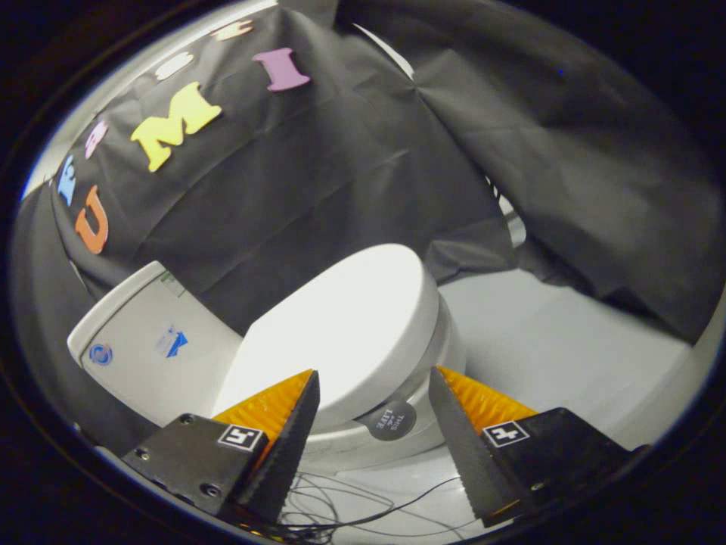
Operator: Tell me the distance from the viewpoint to the spot at (554, 340). I need it in m.
Robot: 0.407 m.
Operator: the depth at the spot at (367, 149) in m?
Robot: 0.827 m.
Operator: What's the 3D distance the spot at (554, 340) to the spot at (195, 393) in m?
Robot: 0.788 m.
